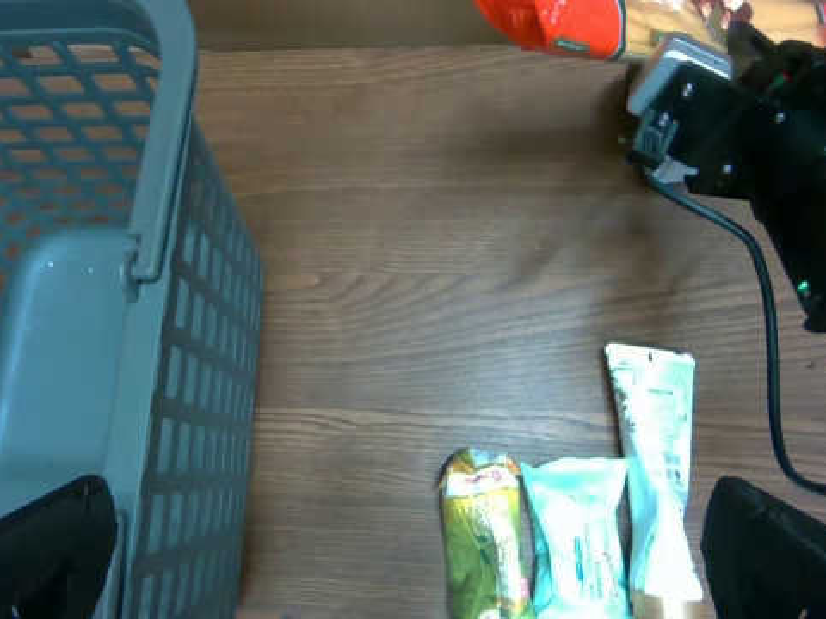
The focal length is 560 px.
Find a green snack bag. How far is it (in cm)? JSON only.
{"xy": [479, 484], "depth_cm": 41.9}
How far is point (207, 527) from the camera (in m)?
0.35
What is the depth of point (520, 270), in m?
0.51
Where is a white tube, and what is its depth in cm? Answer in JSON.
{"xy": [651, 372], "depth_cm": 45.3}
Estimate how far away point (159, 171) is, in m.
0.23
